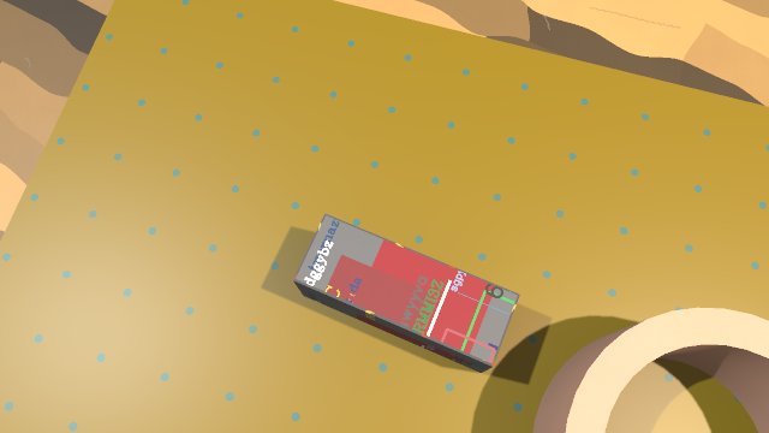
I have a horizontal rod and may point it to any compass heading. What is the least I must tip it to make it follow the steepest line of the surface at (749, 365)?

approximately 90 deg

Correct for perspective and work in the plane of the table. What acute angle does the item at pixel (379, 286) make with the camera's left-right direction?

approximately 23 deg

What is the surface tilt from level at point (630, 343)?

approximately 0 deg

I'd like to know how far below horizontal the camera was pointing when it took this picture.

approximately 73 deg

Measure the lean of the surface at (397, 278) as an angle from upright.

approximately 90 deg

